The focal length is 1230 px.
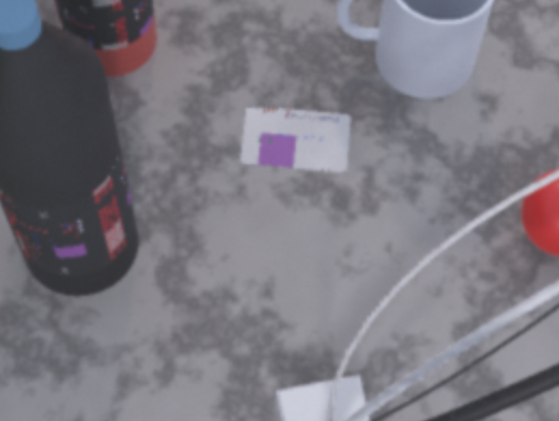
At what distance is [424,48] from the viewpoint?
0.962m

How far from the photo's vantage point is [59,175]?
2.531 ft

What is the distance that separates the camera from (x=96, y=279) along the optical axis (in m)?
0.925

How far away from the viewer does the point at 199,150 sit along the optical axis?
1.003 m

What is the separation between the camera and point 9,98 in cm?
71.6

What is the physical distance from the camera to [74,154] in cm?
75.8
